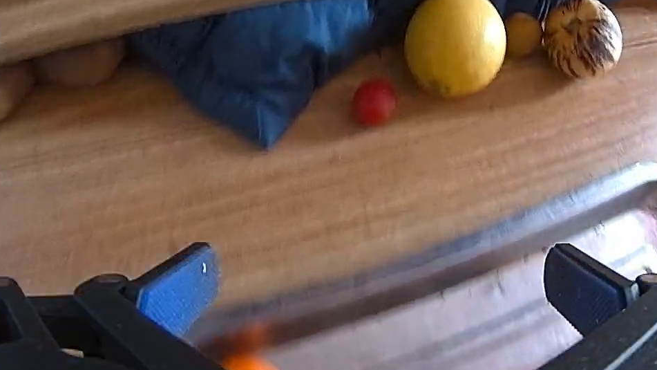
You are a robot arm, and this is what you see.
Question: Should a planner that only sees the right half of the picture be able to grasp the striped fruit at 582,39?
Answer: yes

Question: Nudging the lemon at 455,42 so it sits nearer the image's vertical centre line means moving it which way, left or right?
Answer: left

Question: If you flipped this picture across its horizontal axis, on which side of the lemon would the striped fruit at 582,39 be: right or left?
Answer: right

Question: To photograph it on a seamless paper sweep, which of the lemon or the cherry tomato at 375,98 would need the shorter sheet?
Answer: the cherry tomato

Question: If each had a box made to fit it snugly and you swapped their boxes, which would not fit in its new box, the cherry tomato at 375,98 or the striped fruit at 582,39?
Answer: the striped fruit

